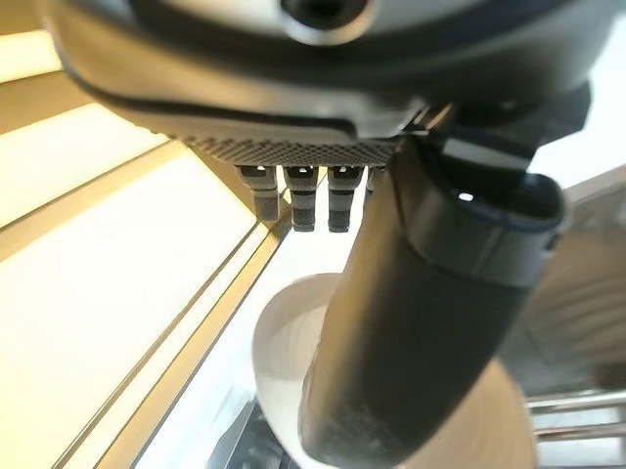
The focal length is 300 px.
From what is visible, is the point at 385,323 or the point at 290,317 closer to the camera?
the point at 385,323

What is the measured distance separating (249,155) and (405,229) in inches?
2.00

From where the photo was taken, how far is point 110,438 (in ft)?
1.42

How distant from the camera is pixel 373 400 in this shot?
76 millimetres

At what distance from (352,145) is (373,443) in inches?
3.21

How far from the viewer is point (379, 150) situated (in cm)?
7.3

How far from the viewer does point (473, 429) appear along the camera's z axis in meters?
0.22

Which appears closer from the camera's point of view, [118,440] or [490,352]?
[490,352]

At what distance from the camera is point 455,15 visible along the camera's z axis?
0.143ft

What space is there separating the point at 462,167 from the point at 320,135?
3.0 cm

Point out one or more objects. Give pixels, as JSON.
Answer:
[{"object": "plate", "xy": [284, 342]}]

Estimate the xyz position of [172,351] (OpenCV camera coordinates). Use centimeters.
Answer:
(-28.3, 19.2, 55.4)

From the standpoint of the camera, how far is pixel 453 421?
0.729ft

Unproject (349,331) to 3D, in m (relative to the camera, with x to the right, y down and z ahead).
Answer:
(0.006, 0.021, 0.072)

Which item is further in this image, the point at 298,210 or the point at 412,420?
the point at 298,210

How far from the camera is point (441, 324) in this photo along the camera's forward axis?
0.06 m

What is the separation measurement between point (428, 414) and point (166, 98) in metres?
0.09

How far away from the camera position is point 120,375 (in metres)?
0.48
